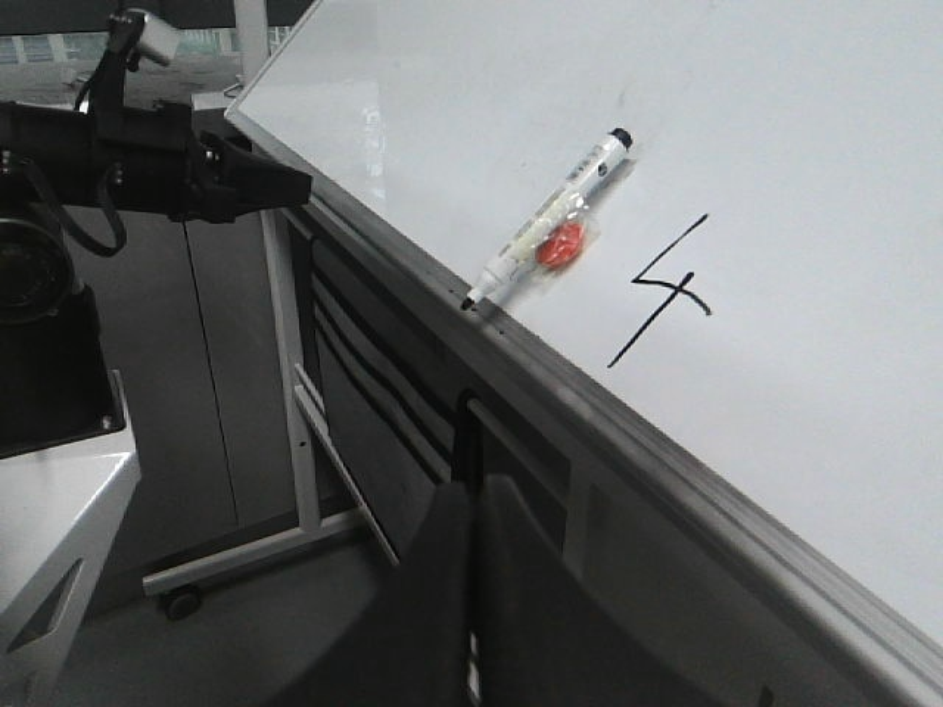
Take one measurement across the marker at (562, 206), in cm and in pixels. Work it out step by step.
Actual span ≈ 12.6 cm
Edges: (472, 306), (628, 133)
Span in the image = sqrt((628 - 472)^2 + (306 - 133)^2) = 233 px
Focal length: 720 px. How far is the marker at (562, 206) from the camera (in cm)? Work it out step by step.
Depth = focal length * actual span / span in the image = 720 * 12.6 / 233 = 38.9 cm
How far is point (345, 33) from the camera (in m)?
0.803
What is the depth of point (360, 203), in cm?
58.4
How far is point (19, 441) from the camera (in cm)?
45.3
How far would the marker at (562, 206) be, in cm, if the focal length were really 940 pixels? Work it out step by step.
Depth = focal length * actual span / span in the image = 940 * 12.6 / 233 = 50.8 cm
